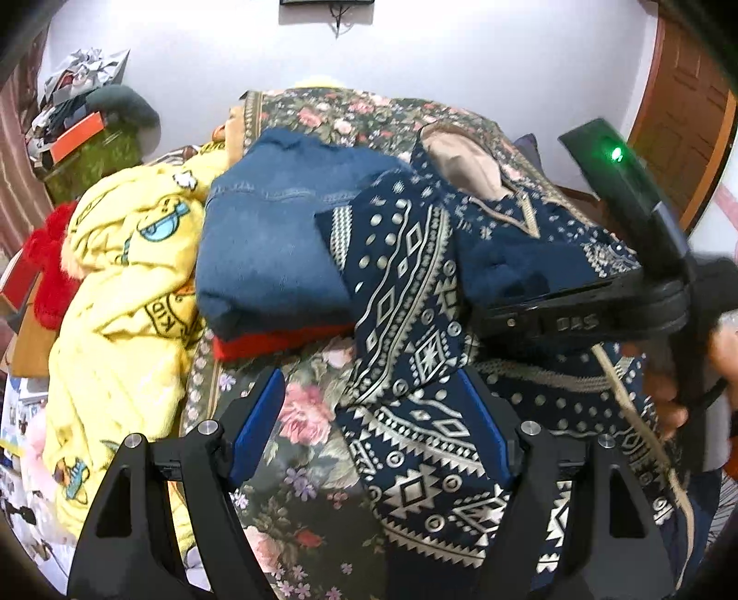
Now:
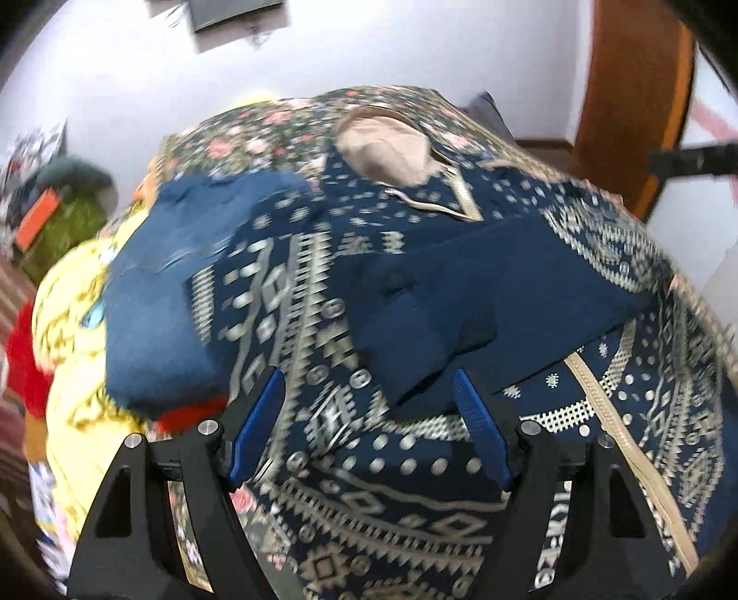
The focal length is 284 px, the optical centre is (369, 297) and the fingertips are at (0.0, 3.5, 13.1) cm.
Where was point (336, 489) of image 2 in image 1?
[426, 417]
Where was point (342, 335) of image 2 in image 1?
[450, 290]
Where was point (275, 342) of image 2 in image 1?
[408, 280]
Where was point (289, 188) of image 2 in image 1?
[407, 170]
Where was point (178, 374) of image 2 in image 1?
[300, 289]
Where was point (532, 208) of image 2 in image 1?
[573, 241]
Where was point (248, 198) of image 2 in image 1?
[358, 167]
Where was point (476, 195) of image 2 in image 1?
[538, 219]
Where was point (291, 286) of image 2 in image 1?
[425, 241]
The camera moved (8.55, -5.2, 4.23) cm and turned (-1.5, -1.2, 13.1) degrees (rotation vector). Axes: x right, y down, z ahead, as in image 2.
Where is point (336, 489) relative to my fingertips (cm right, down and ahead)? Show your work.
Same point in image 1: (426, 417)
Lens distortion: too large to triangulate
Depth by eye ~ 15.0 cm
Right of the camera ~ -2.1 cm
Down from the camera ~ 12.2 cm
From the fingertips = (right, down, depth) - fingertips = (-2.1, 12.2, 15.0) - (0.0, 3.5, 13.1) = (-2.1, 8.7, 1.9) cm
If I closed now, would that point be between the fingertips? no
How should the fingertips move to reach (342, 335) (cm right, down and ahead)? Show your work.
Same point in image 1: (450, 290)
Lens distortion: small
Corrected for the turn = (450, 290) rotated by (1.5, 1.2, -13.1) degrees = (452, 264)
Disparity in x = 452 - 342 = 110 px
Pixels from centre = 452 - 369 = 83 px
Depth = (focal length * move right - pixels from centre * move ahead) / disparity = (284 * 8.55 - 83 * 4.23) / 110 = (2428.2 - 351.09) / 110 = 2077.11 / 110 = 18.9 cm
Right of the camera = (x - centre x) * depth / focal length = (342 - 369) * 18.9 / 284 = -1.8 cm
Down from the camera = (y - centre y) * depth / focal length = (335 - 297) * 18.9 / 284 = 2.5 cm
From the fingertips = (right, down, depth) - fingertips = (-1.8, 2.5, 18.9) - (0.0, 3.5, 13.1) = (-1.8, -1.0, 5.8) cm
If I closed now, would that point be between the fingertips? no
